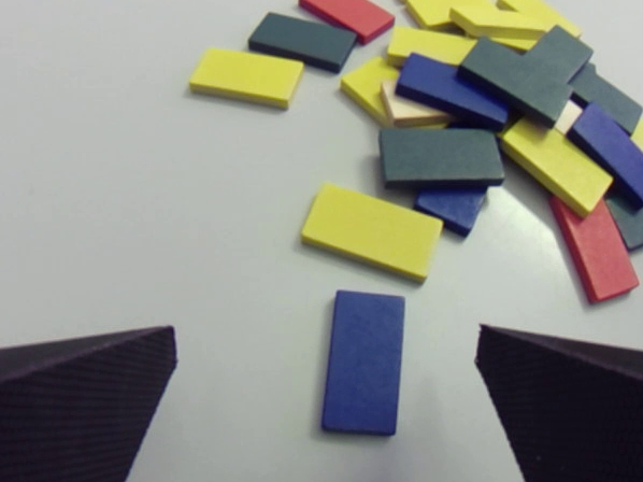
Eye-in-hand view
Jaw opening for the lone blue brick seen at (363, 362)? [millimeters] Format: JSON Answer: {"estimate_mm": 21}
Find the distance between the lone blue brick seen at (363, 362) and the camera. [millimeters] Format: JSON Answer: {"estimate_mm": 136}
